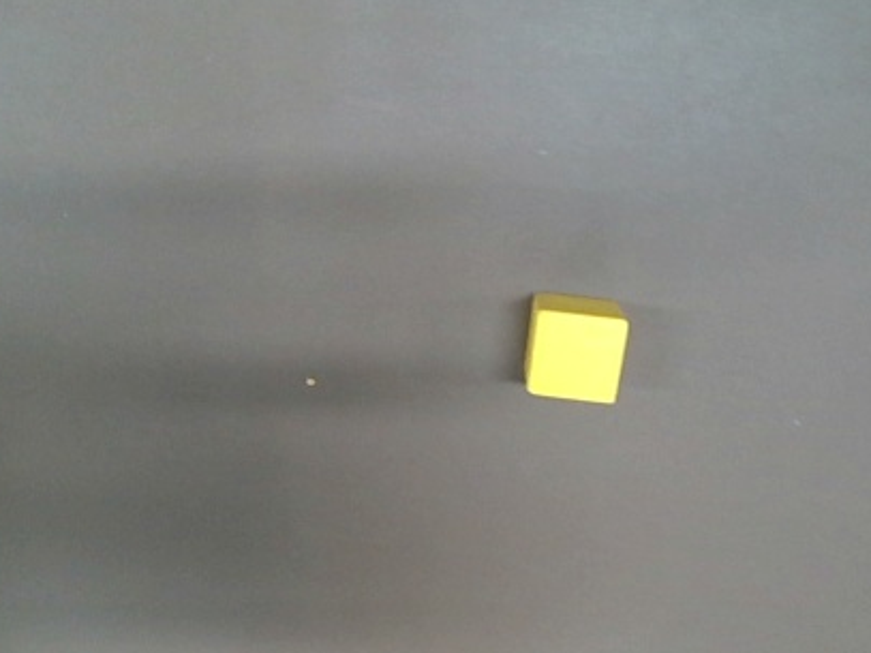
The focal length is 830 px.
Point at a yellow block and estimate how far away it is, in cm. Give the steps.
Pixel: (578, 335)
Endpoints: (570, 399), (582, 297)
Size in pixels = sqrt((582 - 570)**2 + (399 - 297)**2) = 103 px
Real size ~ 5.8 cm
Distance = focal length * real size / size in pixels = 830 * 5.8 / 103 = 46.7 cm
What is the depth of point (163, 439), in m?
0.52
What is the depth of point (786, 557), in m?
0.54
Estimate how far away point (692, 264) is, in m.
0.48
